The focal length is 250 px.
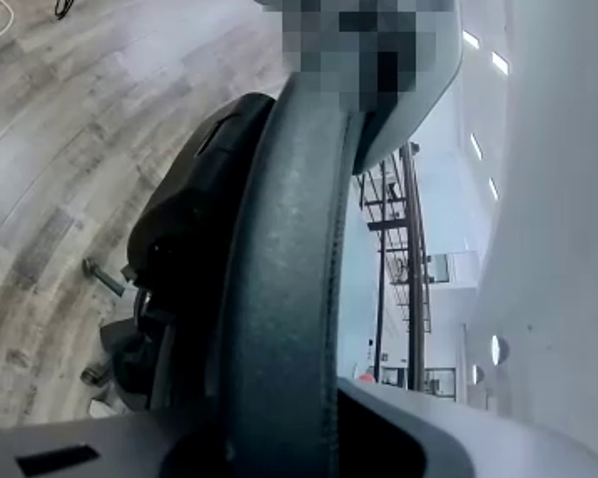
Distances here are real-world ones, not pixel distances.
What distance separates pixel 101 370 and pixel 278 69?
106.14 inches

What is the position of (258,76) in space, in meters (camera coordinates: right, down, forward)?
(-0.370, -1.391, 1.975)

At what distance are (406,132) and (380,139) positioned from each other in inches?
0.63

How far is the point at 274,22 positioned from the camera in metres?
2.315

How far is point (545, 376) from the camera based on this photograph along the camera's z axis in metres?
2.778

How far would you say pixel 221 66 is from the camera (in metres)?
1.573

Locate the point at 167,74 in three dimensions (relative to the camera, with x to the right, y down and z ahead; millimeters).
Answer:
(-727, -897, 1194)

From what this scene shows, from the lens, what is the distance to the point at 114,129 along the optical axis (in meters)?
0.945

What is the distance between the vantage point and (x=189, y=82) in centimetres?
133.0

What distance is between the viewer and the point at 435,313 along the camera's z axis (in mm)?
5016

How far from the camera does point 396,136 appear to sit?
0.425 feet

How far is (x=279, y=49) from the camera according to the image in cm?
235.3

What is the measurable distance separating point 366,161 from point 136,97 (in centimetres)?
136.8

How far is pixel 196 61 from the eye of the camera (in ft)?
4.513

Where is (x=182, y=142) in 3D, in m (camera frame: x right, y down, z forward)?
(-0.631, -0.520, 1.286)
